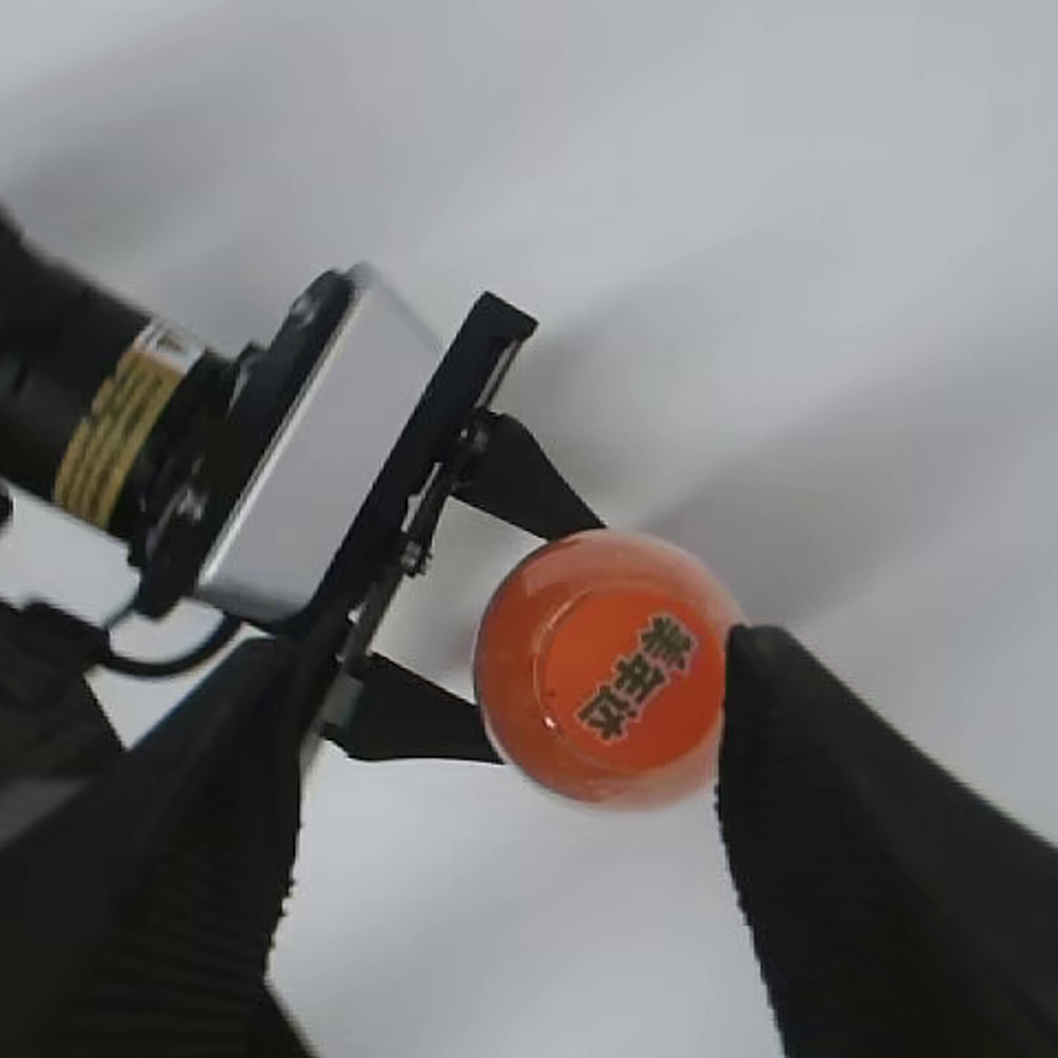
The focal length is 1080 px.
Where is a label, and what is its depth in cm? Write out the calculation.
Position in the image: (128, 406)
Opposite edges: (72, 512), (171, 332)
Size in the image = √((171 - 72)² + (512 - 332)²) = 205 px
Real size ≈ 5.4 cm
Depth = focal length × real size / size in the image = 1080 × 5.4 / 205 = 28.4 cm
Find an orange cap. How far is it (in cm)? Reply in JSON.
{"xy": [598, 660], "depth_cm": 17.6}
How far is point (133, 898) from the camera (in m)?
0.072
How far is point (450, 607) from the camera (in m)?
0.423
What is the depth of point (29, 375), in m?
0.272
